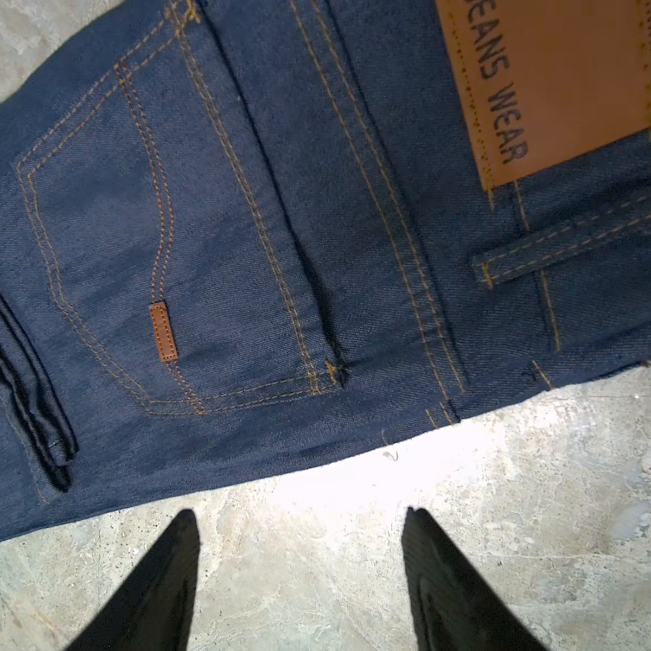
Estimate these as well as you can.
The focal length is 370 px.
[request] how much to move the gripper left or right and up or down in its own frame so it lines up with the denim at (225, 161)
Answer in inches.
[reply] Left: 1.2 inches; up: 3.0 inches
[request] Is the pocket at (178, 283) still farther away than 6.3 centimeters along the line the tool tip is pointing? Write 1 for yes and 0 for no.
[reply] 1
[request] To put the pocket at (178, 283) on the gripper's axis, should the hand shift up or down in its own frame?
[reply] Up
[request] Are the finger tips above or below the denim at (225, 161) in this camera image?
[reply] Below
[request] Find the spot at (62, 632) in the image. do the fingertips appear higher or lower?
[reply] Higher
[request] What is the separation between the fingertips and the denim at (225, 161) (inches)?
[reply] Approximately 5.5 inches
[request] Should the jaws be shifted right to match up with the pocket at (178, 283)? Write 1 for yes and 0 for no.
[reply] 0
